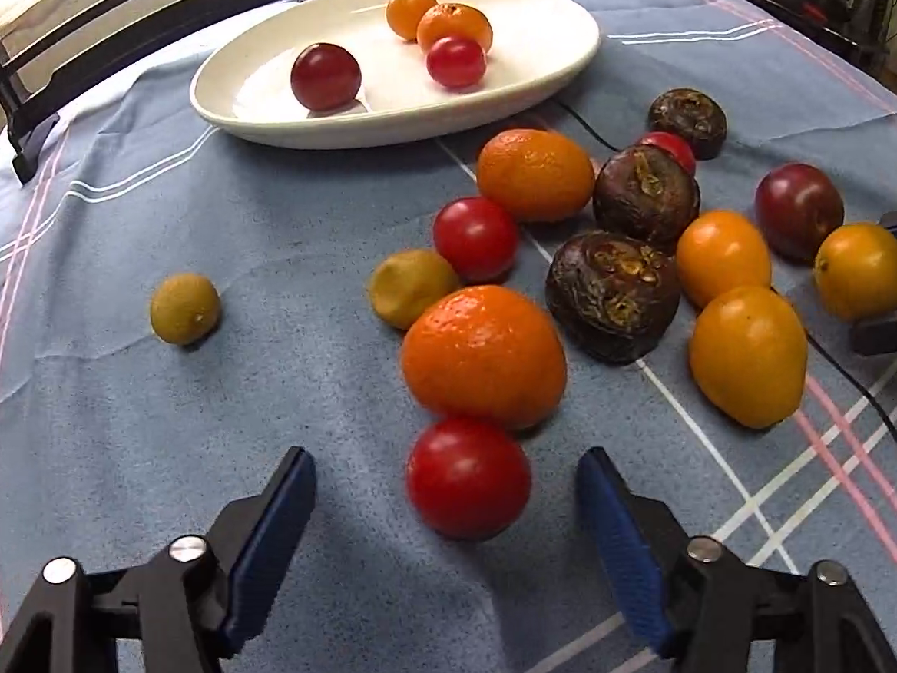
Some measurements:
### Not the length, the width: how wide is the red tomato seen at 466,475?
Approximately 1.2 in.

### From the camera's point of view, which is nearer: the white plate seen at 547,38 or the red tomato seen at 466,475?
The red tomato.

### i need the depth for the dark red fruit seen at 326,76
Approximately 8.4 in.

